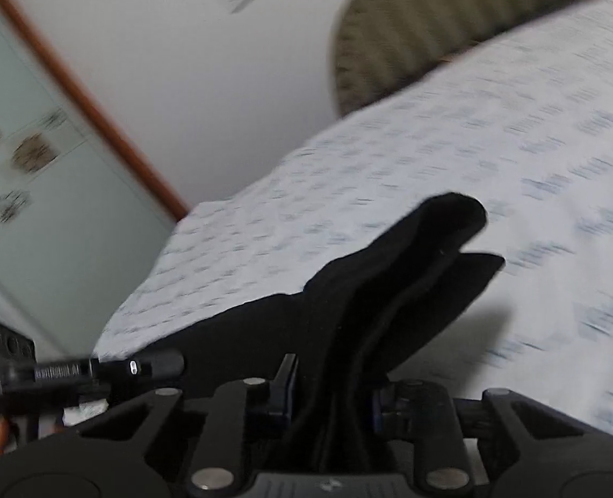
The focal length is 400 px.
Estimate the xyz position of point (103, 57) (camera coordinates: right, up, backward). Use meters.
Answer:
(-0.784, 0.735, -1.264)

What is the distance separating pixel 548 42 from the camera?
0.469m

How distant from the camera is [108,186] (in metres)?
1.388

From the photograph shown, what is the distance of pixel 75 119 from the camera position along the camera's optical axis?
1.354 metres

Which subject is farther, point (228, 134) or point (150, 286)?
point (228, 134)

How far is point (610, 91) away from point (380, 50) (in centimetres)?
83.8

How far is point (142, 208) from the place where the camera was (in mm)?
1483

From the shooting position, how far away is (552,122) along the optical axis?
32.1cm

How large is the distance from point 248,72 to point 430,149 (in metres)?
0.922

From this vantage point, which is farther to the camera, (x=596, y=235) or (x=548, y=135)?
(x=548, y=135)

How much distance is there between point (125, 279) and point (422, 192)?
1189 millimetres

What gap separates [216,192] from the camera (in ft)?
4.968

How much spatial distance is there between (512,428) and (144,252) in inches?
59.02

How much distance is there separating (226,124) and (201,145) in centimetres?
13.9

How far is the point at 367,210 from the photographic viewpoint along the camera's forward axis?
447 millimetres

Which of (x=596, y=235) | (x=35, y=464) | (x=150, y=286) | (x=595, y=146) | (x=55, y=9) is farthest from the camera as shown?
(x=55, y=9)

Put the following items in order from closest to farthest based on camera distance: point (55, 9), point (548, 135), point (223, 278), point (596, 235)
1. point (596, 235)
2. point (548, 135)
3. point (223, 278)
4. point (55, 9)

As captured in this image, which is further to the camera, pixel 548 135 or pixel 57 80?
pixel 57 80

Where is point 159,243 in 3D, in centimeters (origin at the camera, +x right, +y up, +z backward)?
(-57.3, 2.4, -148.4)

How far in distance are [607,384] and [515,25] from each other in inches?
42.31

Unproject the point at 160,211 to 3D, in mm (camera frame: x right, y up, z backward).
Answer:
(-594, 153, -1546)

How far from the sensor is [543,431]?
0.066 metres

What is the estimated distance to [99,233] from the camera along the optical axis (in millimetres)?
1282
